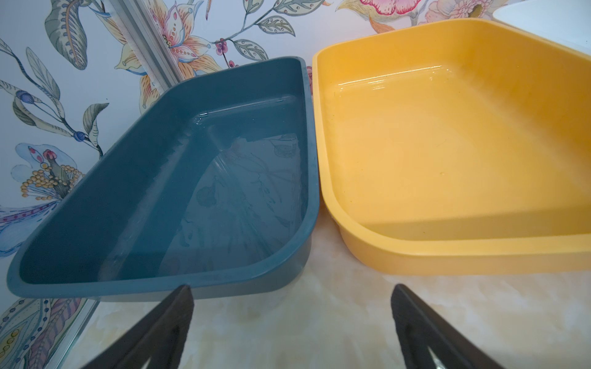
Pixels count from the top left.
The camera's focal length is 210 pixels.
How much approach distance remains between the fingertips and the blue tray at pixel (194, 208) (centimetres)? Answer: 15.2 centimetres
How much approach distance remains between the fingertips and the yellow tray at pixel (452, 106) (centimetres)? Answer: 22.9 centimetres
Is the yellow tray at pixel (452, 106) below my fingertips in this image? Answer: no
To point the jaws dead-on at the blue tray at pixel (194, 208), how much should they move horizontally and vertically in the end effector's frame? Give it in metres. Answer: left by 0.123 metres / down by 0.057 metres
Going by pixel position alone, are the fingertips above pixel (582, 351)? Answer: yes
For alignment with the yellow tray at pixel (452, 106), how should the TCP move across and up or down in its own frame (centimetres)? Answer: right by 21.6 centimetres / up by 4.5 centimetres
